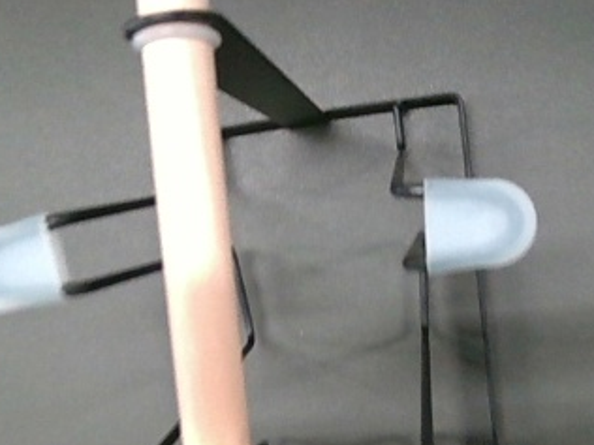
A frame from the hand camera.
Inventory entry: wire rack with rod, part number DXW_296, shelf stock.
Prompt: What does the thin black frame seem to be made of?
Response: Black metal wire

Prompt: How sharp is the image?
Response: The image is somewhat blurry and grainy.

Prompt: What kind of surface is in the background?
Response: A plain dark grey surface

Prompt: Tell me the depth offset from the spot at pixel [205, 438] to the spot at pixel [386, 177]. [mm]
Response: The gap is 171 mm.

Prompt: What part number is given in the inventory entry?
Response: DXW_296

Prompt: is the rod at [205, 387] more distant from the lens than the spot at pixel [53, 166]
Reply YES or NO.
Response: NO

